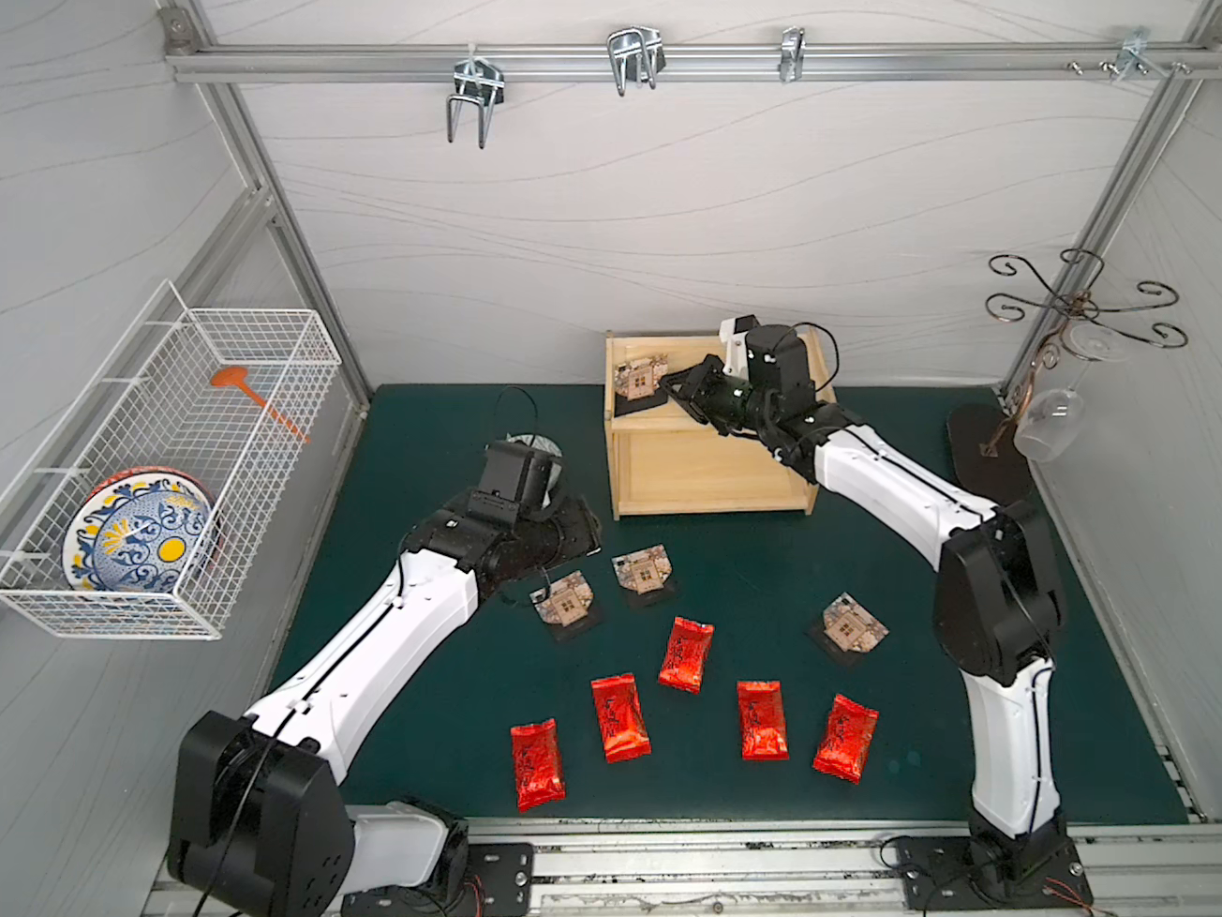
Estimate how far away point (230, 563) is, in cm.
61.6
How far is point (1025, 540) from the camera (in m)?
0.553
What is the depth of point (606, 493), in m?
1.005
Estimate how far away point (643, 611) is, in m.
0.969
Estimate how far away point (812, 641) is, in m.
0.935
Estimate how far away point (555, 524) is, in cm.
74.5
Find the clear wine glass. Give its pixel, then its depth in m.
(1049, 410), 0.918 m
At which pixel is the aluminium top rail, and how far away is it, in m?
(225, 67), 0.805 m
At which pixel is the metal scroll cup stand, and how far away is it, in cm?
(1005, 308), 87.7 cm
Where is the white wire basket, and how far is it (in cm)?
(216, 412), 77.4 cm
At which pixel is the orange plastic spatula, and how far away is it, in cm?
(229, 375), 79.9 cm
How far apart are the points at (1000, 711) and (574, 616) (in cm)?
55.1
